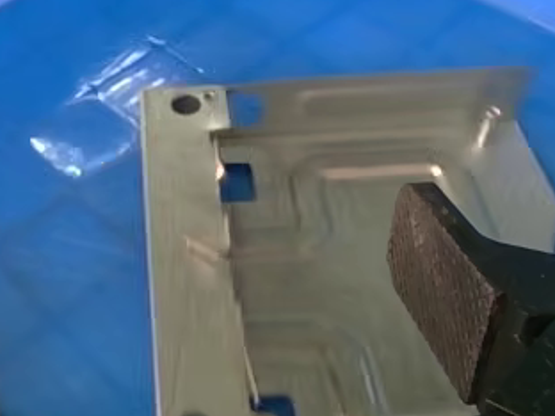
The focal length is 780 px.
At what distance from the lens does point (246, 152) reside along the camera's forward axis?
0.24 metres

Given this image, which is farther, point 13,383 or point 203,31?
point 203,31

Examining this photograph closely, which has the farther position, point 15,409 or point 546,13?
point 546,13

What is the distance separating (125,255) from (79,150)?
0.05 metres

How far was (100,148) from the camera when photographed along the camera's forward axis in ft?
0.85

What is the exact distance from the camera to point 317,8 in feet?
1.00

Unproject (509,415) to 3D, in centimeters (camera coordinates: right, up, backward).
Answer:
(2.6, -2.4, -10.2)

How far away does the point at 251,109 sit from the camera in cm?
24.9

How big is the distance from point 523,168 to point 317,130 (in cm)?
5.9

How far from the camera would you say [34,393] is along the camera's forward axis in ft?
0.65

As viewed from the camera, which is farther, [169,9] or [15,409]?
[169,9]

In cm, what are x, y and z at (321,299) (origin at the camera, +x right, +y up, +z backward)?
(1.0, -2.4, -21.3)

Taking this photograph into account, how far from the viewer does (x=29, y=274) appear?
0.22 meters

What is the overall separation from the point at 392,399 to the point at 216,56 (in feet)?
0.48

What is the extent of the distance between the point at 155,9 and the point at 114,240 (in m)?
0.12

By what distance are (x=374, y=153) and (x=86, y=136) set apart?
0.10 metres

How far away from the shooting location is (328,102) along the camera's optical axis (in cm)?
25.0

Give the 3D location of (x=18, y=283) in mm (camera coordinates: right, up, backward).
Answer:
(-76, -23, -221)

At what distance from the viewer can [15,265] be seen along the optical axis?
0.739 feet

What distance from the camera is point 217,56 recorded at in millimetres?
289

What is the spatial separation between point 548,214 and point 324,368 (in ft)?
0.27
